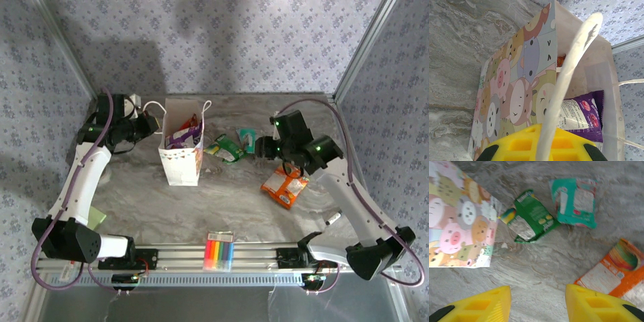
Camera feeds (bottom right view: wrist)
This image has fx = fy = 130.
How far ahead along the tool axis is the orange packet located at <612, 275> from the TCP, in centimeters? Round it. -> 15
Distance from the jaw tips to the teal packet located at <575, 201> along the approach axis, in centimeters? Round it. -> 25
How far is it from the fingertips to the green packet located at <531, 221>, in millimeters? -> 257
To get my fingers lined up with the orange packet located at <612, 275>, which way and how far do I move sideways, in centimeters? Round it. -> right 16
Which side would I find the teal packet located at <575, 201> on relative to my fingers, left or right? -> right
